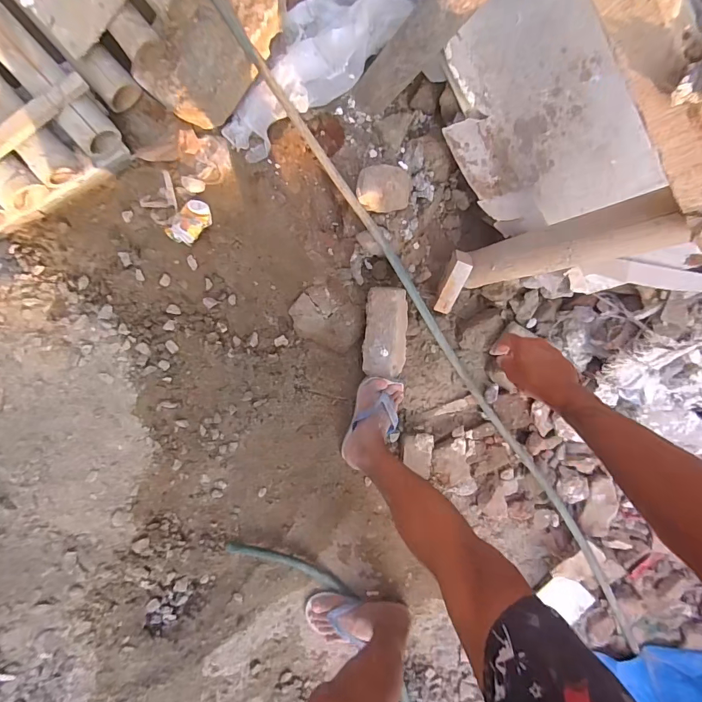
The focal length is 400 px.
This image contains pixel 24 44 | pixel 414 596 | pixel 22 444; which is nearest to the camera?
pixel 24 44

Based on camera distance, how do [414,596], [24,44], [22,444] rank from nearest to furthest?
[24,44] < [22,444] < [414,596]

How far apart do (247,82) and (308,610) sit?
1.213 meters

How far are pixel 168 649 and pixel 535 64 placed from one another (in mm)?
1429

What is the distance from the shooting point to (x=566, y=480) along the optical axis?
41.28 inches

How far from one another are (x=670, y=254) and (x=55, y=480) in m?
1.316

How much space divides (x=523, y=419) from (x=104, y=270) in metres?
1.063

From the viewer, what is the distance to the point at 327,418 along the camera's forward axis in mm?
990

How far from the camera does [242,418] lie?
3.145ft

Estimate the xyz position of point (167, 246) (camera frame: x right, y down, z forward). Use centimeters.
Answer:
(-42.4, -24.4, 91.7)

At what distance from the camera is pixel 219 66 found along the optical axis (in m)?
0.781

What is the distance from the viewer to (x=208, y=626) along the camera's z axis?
3.190 ft

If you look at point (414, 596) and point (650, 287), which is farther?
point (414, 596)

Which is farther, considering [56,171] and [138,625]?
[138,625]

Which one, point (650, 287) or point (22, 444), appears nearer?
point (650, 287)

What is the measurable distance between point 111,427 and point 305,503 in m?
0.474

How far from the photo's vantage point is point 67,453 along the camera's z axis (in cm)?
88.7

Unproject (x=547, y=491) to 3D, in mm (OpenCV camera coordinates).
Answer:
(481, 339, 1017)

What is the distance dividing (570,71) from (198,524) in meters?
1.201

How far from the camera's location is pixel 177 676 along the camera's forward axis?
0.946 metres

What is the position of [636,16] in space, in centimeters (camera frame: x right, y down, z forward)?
(29.4, -34.6, 39.6)

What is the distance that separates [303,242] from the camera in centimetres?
92.3

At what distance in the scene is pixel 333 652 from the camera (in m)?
1.051
